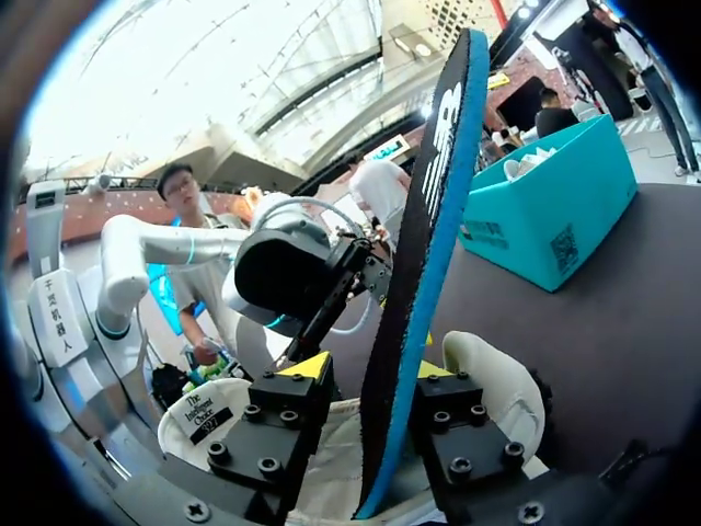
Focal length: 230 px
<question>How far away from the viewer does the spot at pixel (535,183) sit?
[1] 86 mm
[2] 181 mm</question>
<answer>2</answer>
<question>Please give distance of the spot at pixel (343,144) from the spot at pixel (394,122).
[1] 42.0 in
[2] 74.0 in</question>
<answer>2</answer>
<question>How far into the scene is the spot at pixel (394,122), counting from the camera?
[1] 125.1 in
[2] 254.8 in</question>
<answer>2</answer>
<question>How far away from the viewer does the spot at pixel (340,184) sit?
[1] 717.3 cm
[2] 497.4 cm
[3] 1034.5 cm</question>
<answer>1</answer>
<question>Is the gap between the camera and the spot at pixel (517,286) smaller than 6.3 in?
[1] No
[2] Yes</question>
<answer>1</answer>
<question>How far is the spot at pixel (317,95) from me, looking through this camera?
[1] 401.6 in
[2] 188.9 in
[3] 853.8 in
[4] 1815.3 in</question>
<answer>2</answer>
